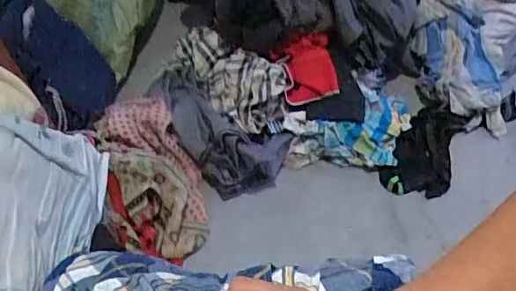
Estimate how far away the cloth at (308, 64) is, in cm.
97.3
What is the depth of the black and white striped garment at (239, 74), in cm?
99.5
